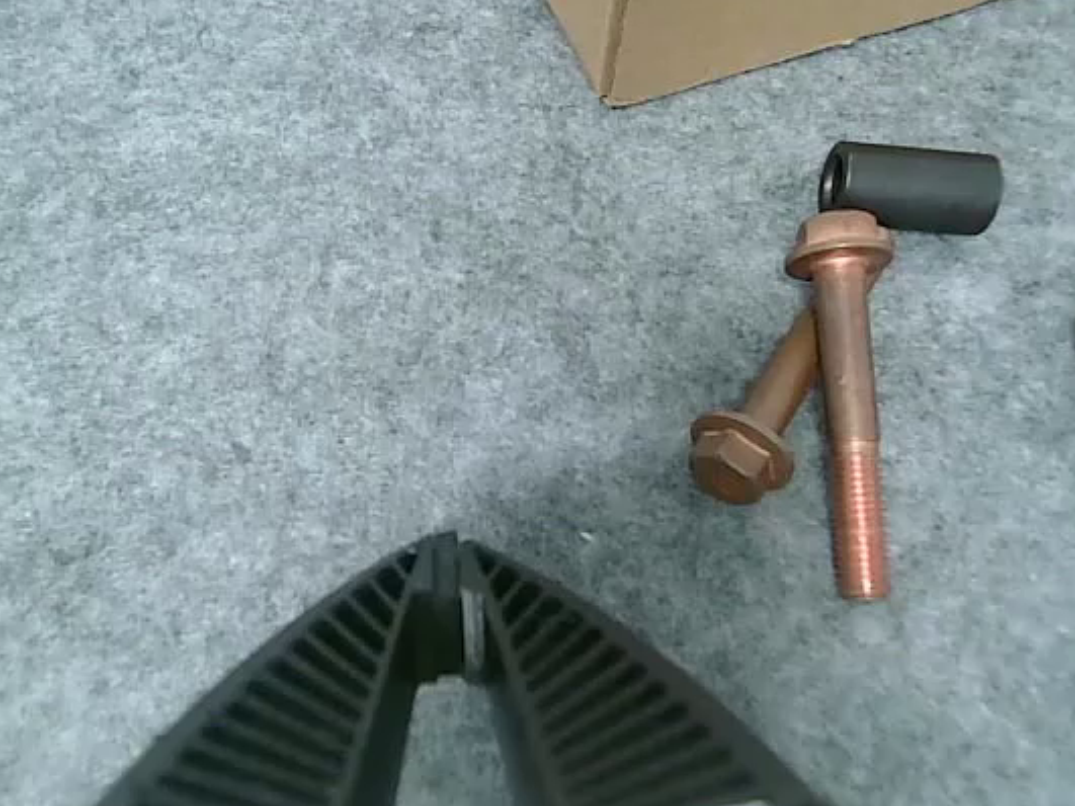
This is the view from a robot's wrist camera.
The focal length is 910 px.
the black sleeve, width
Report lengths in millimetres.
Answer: 18
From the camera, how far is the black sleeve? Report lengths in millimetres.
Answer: 198
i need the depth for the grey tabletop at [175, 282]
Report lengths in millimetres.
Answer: 196
